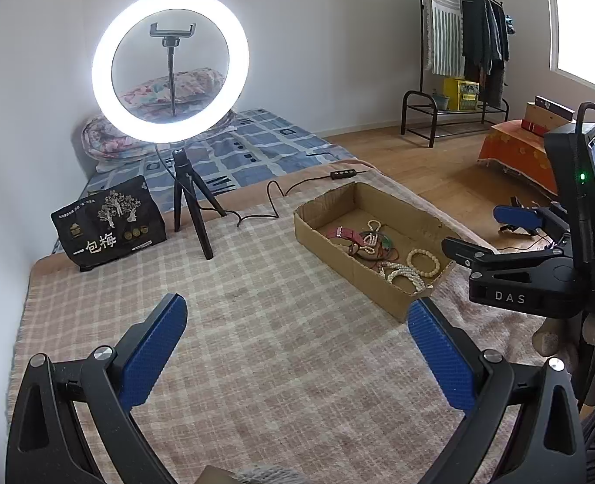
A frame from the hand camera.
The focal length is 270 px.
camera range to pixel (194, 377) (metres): 0.297
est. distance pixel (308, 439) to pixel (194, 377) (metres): 0.161
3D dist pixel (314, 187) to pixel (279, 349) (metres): 0.421
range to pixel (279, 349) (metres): 0.328
